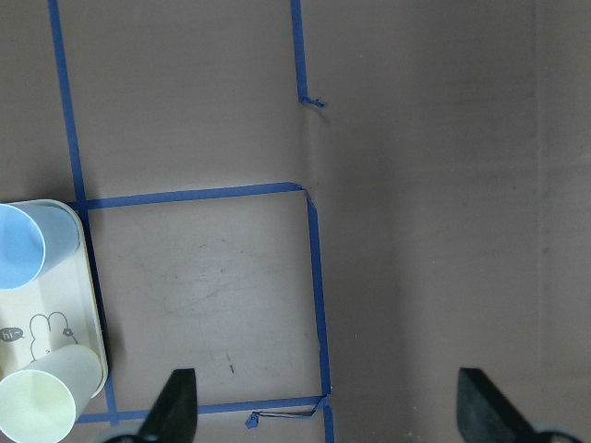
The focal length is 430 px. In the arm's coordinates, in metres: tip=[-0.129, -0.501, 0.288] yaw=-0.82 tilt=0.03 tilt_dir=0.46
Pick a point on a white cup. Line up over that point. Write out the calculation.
White cup: at (45, 401)
Going straight down, the gripper lands at: (309, 255)
Gap right in the image ~ -0.279 m
Gap up in the image ~ -0.146 m
Image right, in the arm's axes = (cos(yaw), sin(yaw)) = (cos(-0.82), sin(-0.82)) = (0.682, -0.731)
Image up, in the arm's axes = (-sin(yaw), cos(yaw)) = (0.731, 0.682)
Move = gap right * image right + gap up * image up = -0.279 * (0.682, -0.731) + (-0.146) * (0.731, 0.682) = (-0.297, 0.104) m
Target = tip + move = (-0.129, -0.501) + (-0.297, 0.104) = (-0.426, -0.397) m
Length of the move = sqrt((-0.297)**2 + 0.104**2) = 0.315 m
Lined up to begin with (within 0.02 m)? 0.315 >= 0.02, so no
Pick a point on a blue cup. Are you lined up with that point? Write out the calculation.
Blue cup: at (18, 254)
Going straight down, the gripper lands at: (309, 255)
Gap right in the image ~ -0.291 m
Gap up in the image ~ 0.012 m
Image right, in the arm's axes = (cos(yaw), sin(yaw)) = (cos(-0.82), sin(-0.82)) = (0.682, -0.731)
Image up, in the arm's axes = (-sin(yaw), cos(yaw)) = (0.731, 0.682)
Move = gap right * image right + gap up * image up = -0.291 * (0.682, -0.731) + 0.012 * (0.731, 0.682) = (-0.190, 0.221) m
Target = tip + move = (-0.129, -0.501) + (-0.190, 0.221) = (-0.319, -0.280) m
Length of the move = sqrt((-0.190)**2 + 0.221**2) = 0.291 m
Lined up (within 0.02 m)? 0.291 >= 0.02, so no
